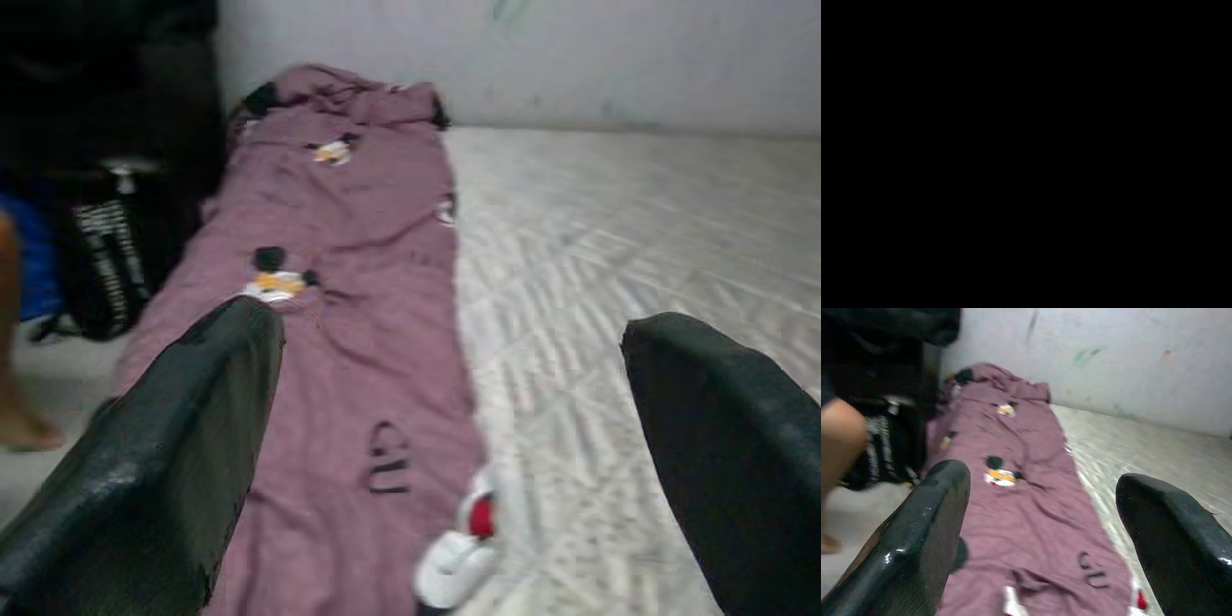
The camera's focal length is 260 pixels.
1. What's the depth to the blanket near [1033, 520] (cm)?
60.4 cm
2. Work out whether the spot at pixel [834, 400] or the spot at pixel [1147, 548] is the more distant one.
The spot at pixel [834, 400]
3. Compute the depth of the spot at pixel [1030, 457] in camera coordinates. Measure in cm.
80.1 cm
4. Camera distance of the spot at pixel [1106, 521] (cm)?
69.1 cm
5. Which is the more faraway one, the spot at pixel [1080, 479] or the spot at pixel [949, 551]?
The spot at pixel [1080, 479]
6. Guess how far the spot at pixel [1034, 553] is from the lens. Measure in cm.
52.8 cm
